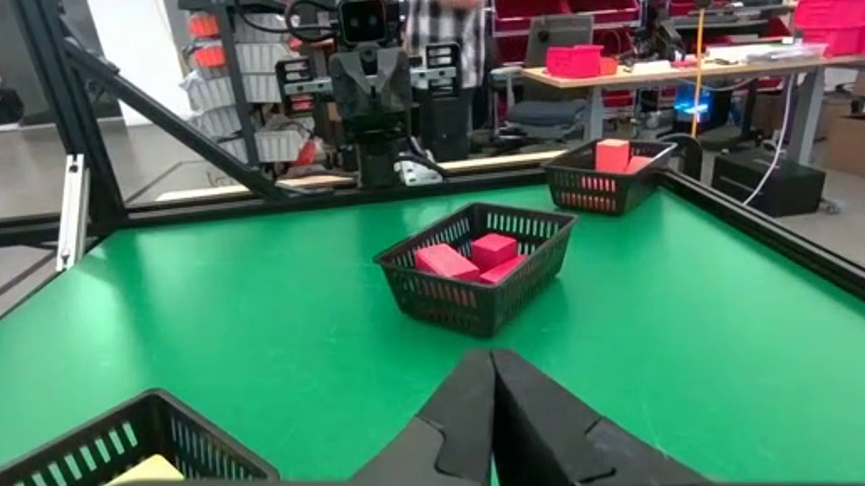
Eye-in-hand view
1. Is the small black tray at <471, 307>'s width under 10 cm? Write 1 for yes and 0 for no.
0
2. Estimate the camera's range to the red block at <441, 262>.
Approximately 42.2 cm.
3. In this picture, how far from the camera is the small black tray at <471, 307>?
Maybe 39.1 cm.
